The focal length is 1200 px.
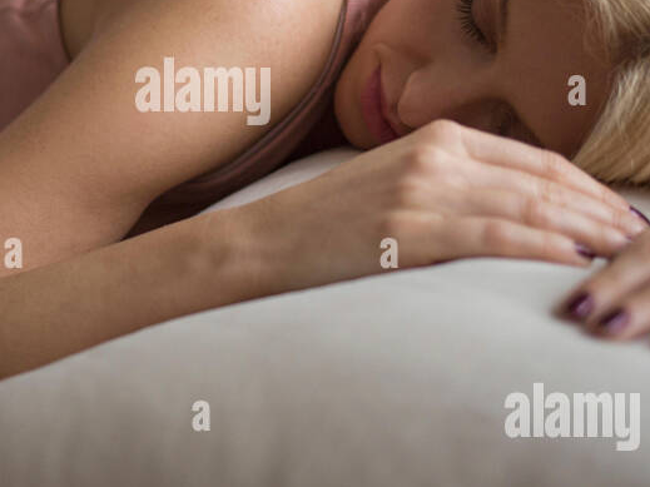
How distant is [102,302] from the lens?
63 cm

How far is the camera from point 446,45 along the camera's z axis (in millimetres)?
791

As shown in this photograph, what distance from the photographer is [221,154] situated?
2.66 feet

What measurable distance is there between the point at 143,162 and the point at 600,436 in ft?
1.27

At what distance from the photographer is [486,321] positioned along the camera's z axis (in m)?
0.52

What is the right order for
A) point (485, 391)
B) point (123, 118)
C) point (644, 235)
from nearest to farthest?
point (485, 391)
point (644, 235)
point (123, 118)

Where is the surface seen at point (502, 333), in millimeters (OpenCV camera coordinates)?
(74, 37, 516)

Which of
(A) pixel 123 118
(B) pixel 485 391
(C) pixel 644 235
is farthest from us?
(A) pixel 123 118

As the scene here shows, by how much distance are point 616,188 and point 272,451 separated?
31 cm

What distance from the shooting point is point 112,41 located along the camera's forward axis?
770mm

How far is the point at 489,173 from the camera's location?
0.62 m

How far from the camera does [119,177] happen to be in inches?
29.8

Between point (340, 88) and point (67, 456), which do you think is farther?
point (340, 88)

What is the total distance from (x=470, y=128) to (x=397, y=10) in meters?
0.15

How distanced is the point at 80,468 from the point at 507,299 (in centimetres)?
20

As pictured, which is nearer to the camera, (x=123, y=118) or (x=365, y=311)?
(x=365, y=311)

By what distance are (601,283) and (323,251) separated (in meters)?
0.14

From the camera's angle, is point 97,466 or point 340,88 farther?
point 340,88

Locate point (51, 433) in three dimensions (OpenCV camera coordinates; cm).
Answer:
(-11, 8, 50)

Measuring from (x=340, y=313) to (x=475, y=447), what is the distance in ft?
0.29

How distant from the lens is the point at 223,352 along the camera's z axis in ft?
1.69

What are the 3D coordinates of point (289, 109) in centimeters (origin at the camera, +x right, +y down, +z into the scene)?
(-3, -10, 86)

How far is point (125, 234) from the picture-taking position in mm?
826
